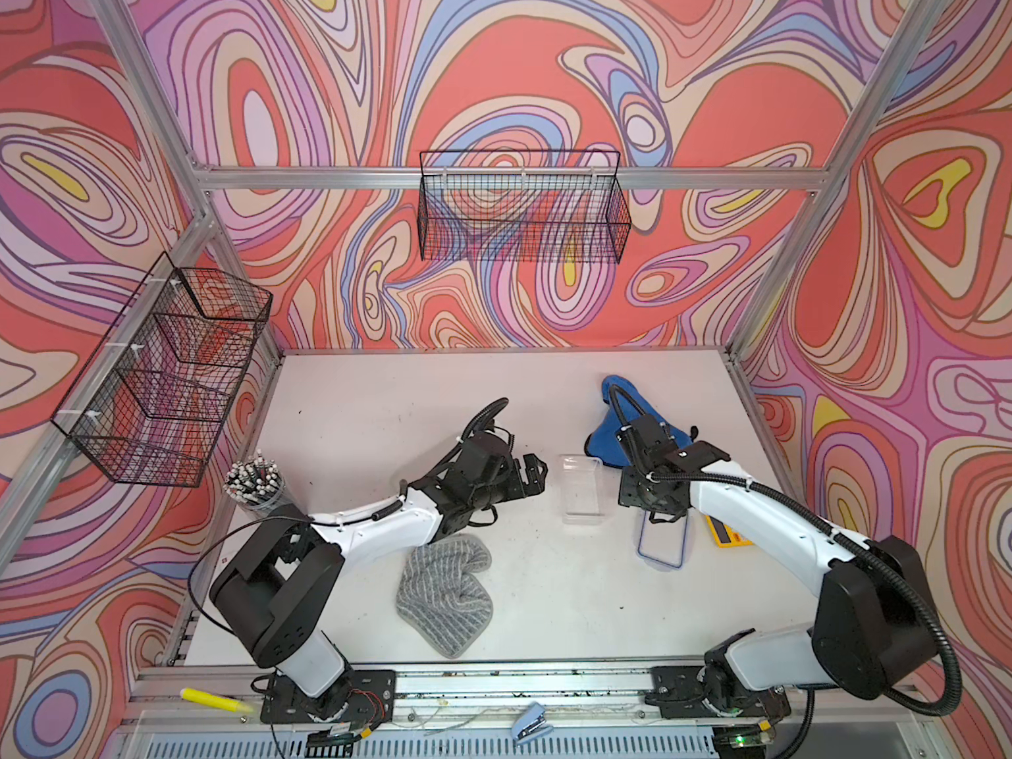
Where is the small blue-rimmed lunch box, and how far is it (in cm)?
(660, 561), 88.2 cm
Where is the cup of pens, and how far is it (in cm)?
(262, 484), 78.1 cm
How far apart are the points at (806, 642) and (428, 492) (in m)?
0.451
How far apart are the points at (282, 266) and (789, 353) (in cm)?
113.5
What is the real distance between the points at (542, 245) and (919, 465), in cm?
75.6
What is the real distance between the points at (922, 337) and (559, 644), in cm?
74.2
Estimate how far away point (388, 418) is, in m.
1.095
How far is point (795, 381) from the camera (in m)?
1.030
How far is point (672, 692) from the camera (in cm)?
74.4
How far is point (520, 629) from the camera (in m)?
0.819
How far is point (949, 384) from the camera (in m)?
0.683
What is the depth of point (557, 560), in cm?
88.7
